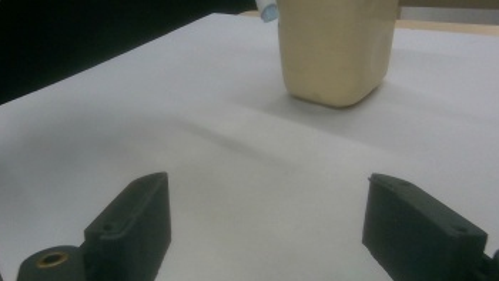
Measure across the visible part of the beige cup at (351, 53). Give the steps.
Real size ~ 9.7 cm
Endpoints: (281, 53), (389, 53)
Apparent size = 389 - 281 = 108 px
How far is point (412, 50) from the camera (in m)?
0.36
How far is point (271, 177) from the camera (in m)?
0.23
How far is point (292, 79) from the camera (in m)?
0.30
